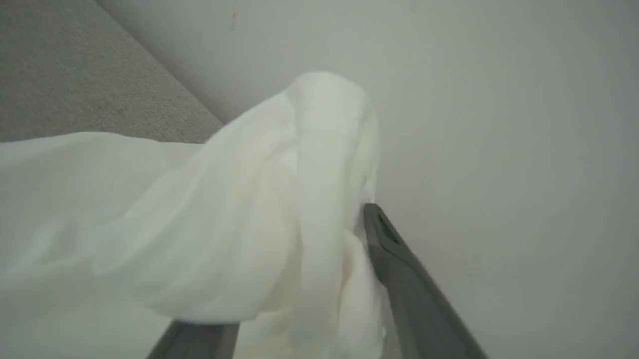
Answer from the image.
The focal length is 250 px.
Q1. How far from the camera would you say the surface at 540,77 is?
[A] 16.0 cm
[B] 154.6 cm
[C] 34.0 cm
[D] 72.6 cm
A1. [A]

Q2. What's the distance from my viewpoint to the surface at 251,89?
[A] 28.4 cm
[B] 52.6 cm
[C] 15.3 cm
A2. [A]

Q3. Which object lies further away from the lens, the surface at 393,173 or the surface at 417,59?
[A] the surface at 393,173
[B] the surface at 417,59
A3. [A]

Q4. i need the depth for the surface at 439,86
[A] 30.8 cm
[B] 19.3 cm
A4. [B]

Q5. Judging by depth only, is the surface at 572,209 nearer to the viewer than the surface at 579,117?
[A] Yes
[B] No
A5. [B]

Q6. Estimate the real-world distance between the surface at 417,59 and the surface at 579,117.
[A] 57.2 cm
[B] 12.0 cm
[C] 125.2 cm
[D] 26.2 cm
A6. [B]

